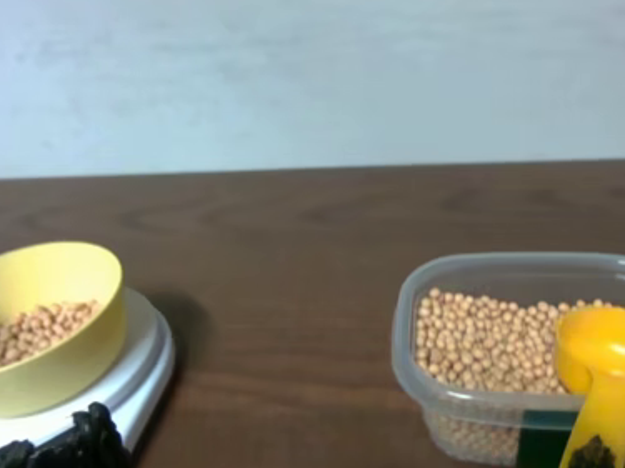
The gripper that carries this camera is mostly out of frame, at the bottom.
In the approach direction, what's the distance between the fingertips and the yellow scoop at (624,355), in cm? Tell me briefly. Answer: Approximately 16.4 centimetres.
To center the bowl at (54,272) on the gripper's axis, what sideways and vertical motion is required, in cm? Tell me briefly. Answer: Move 21.5 centimetres to the left and 8.1 centimetres down.
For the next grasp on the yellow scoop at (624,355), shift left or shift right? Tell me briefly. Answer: Pretty sure it's right.
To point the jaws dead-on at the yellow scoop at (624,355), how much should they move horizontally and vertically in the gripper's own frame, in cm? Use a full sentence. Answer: The gripper should go 12.6 centimetres to the right and 8.9 centimetres down.
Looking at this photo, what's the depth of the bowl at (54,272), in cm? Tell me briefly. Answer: Around 35.2 centimetres.
